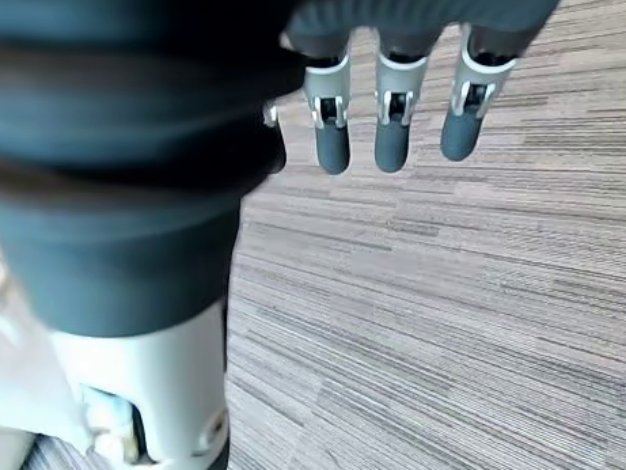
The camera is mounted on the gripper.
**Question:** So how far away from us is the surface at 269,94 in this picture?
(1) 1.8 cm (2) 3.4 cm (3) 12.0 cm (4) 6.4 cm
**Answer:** 4

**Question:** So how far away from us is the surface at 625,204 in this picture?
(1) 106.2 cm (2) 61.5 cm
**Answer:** 2

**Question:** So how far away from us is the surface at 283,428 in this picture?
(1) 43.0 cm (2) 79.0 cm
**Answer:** 2

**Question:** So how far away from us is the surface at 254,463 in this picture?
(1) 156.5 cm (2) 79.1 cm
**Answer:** 2

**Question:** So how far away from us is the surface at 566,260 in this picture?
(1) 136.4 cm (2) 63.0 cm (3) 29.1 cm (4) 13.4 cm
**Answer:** 2

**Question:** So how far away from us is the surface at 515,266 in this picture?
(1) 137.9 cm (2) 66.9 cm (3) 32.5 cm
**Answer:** 2

